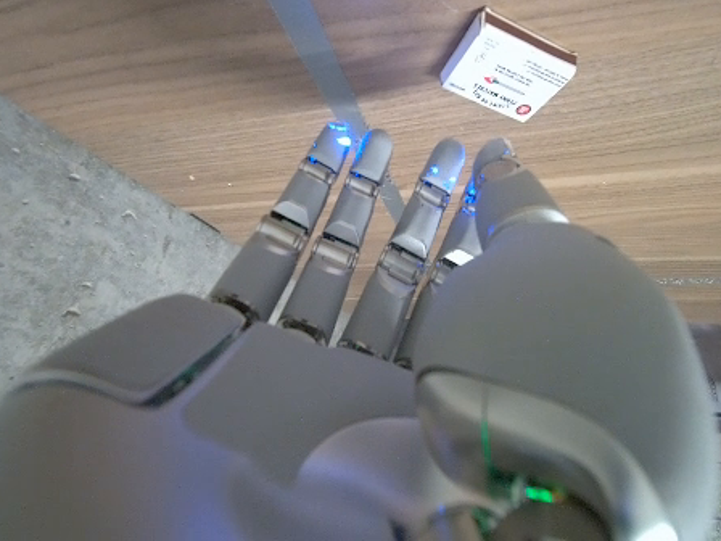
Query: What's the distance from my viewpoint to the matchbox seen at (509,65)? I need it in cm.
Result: 17.3 centimetres
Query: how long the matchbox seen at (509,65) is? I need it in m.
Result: 0.057 metres
